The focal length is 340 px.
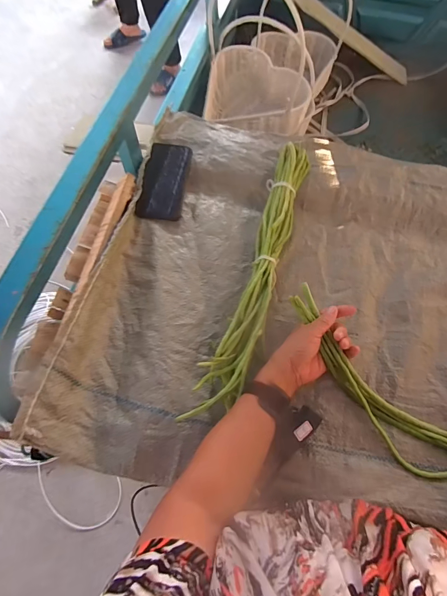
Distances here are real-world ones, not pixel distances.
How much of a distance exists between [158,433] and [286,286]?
29.7 centimetres

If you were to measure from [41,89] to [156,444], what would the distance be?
241.3 cm

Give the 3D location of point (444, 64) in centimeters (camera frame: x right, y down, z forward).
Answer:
(87.6, -92.6, 128.5)

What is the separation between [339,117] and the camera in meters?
1.205

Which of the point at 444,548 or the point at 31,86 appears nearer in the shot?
the point at 444,548

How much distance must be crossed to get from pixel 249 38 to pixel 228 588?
1.500m

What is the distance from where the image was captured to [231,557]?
0.280 m

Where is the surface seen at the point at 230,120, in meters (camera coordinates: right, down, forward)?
(0.020, -0.457, 0.865)

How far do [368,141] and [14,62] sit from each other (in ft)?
7.415

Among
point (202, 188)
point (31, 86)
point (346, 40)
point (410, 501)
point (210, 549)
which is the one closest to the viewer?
point (210, 549)

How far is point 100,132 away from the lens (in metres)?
0.527

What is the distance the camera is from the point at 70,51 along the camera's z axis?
219.2 cm

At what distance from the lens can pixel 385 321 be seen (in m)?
0.547

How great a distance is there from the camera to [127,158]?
0.620 m

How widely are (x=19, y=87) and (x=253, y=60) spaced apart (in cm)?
179.4

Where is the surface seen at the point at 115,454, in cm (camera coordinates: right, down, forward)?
(-13.5, 19.7, 44.9)

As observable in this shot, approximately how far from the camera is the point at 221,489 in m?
0.362

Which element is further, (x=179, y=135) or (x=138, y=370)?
(x=179, y=135)

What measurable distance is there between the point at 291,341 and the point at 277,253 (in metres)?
0.165

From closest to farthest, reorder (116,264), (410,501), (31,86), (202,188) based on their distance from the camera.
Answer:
(410,501), (116,264), (202,188), (31,86)

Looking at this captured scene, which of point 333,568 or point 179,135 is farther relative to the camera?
point 179,135

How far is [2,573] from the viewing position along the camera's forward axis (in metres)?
1.089

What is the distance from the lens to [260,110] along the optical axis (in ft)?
3.308
